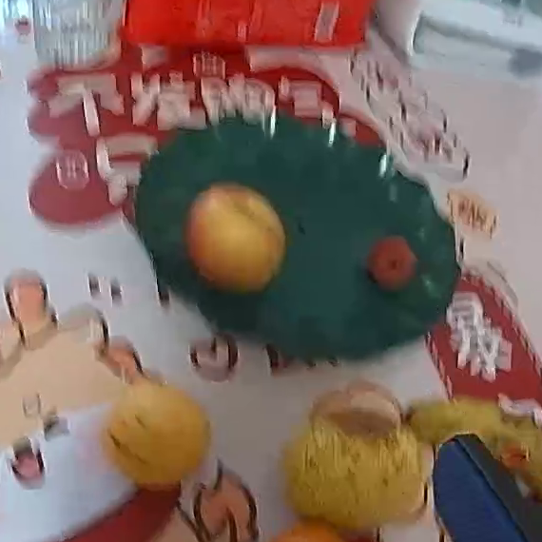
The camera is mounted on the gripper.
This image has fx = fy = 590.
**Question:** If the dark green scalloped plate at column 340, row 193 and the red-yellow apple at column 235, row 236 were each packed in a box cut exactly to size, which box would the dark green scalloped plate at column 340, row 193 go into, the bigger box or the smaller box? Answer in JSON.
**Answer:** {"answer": "the bigger box"}

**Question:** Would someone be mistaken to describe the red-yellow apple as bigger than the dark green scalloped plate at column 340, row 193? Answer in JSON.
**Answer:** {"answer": "yes"}

